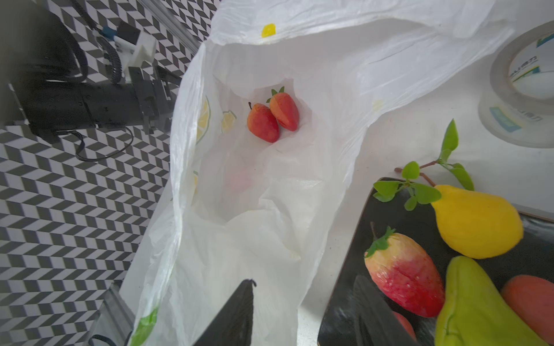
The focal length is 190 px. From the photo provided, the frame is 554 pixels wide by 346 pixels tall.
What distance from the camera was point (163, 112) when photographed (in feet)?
0.971

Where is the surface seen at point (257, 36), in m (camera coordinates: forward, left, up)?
(0.152, 0.021, 0.100)

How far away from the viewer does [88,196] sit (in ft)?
1.631

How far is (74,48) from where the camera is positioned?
9.06 inches

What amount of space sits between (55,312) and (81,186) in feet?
0.938

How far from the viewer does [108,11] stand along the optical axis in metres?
0.500

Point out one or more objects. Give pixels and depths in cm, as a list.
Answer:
- lemon (476, 221): 15.6 cm
- green fruit (473, 299): 14.7 cm
- tray (387, 215): 22.8 cm
- big strawberry (401, 275): 17.3 cm

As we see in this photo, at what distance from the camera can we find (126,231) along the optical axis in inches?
22.49

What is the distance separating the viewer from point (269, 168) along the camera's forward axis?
0.359 m

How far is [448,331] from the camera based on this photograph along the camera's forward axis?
0.471 feet

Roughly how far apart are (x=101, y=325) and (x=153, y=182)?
352 millimetres

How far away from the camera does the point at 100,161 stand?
0.512m

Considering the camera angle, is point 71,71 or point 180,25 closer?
point 71,71

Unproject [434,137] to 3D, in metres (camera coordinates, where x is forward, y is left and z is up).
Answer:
(0.243, -0.187, 0.042)

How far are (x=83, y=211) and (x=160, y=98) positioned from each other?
0.435 m

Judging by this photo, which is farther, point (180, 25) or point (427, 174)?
point (180, 25)

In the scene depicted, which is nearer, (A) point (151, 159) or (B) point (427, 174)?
(B) point (427, 174)

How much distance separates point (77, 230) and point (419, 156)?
751 mm
